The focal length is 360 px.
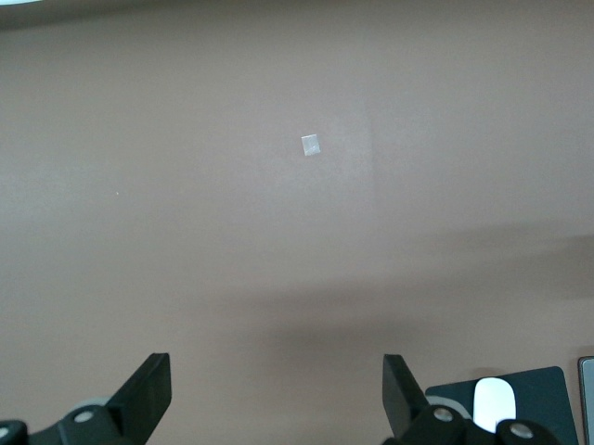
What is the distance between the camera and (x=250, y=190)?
0.57 metres

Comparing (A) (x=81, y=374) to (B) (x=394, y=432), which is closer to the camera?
(B) (x=394, y=432)

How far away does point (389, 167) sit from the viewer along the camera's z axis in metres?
0.55

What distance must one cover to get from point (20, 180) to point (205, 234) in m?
0.34

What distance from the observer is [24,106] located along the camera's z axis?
1.963ft

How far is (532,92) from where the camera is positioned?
523mm

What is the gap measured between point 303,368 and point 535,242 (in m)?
0.40

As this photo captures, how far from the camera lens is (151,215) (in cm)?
58.8

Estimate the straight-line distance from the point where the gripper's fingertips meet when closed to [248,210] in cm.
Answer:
42.3

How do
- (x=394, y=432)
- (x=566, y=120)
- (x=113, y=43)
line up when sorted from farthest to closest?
(x=113, y=43) > (x=566, y=120) > (x=394, y=432)

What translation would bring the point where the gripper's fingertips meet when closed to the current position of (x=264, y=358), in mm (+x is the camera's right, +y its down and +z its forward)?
(-46, 151, 416)

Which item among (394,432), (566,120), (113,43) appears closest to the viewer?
(394,432)

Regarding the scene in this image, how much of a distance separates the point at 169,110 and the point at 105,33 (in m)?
0.17

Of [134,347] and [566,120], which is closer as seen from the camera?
[566,120]

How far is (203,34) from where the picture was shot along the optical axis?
564 mm

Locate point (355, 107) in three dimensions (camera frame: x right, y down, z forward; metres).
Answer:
(0.084, -0.183, 0.549)

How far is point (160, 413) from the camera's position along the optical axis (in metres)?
0.14

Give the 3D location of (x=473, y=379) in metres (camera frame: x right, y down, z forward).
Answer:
(0.268, 0.236, 0.550)

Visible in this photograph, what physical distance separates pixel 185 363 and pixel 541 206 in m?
0.61

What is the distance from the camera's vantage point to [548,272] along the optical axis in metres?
0.53

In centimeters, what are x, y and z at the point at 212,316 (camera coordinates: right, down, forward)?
(-14.3, 14.7, 58.5)

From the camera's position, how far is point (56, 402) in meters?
0.62

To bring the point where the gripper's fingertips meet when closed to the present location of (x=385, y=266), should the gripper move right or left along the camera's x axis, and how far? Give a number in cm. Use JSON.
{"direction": "right", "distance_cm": 14.3}

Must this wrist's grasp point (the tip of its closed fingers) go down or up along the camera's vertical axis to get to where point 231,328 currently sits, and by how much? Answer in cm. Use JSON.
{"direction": "down", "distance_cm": 10.4}

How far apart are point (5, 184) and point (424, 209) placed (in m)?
0.70

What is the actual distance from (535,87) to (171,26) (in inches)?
22.18

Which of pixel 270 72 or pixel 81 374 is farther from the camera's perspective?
pixel 81 374
